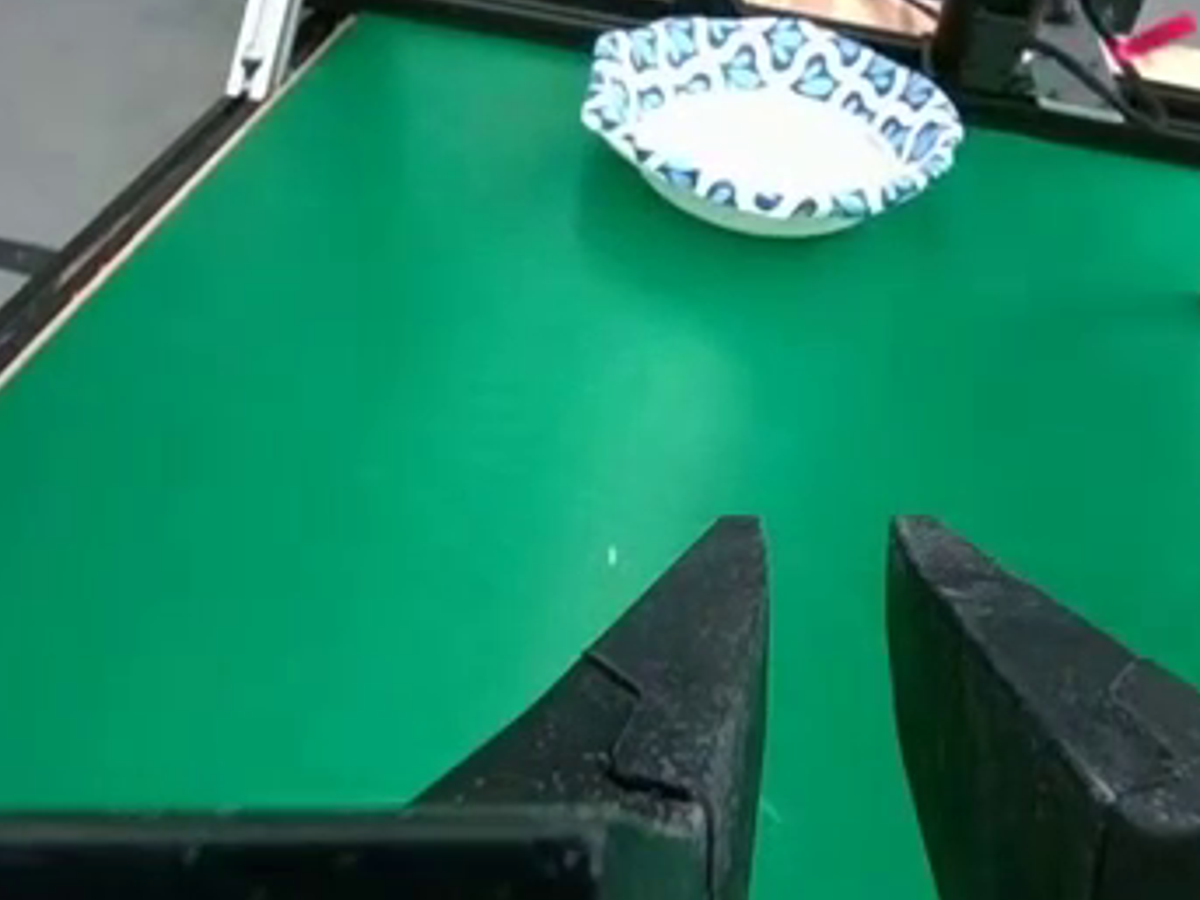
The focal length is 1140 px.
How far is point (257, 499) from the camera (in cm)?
37.8
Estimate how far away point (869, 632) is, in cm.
37.3
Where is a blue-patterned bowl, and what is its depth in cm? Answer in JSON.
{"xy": [785, 131], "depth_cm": 60.0}
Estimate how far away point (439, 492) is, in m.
0.392
